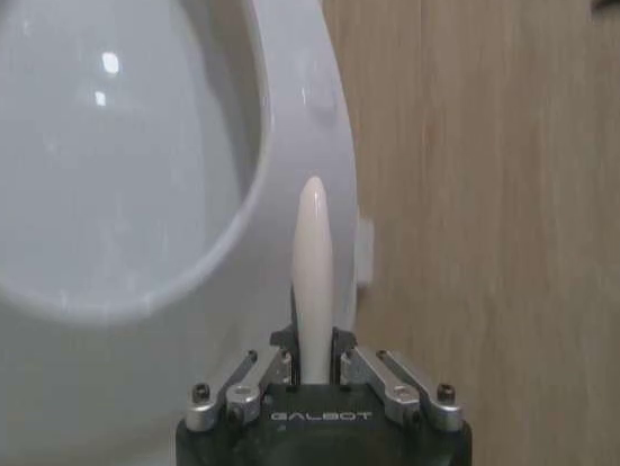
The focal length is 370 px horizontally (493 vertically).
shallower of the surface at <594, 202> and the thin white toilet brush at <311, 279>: The thin white toilet brush at <311, 279>
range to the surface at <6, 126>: 0.236 meters
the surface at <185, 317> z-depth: 0.222 meters
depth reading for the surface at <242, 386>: 0.129 meters
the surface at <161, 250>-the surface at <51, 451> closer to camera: The surface at <51, 451>
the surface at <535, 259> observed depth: 0.471 meters
